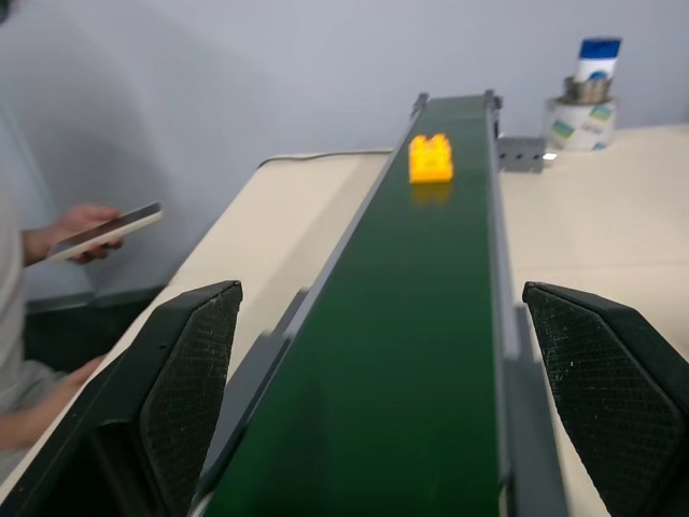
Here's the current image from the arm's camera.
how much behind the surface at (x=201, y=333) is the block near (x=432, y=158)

25.5 cm

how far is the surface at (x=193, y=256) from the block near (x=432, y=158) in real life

26.6 cm

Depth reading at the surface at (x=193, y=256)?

44.7 cm

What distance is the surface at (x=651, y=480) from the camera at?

6.2 cm

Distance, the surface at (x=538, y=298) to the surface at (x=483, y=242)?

14.6 cm

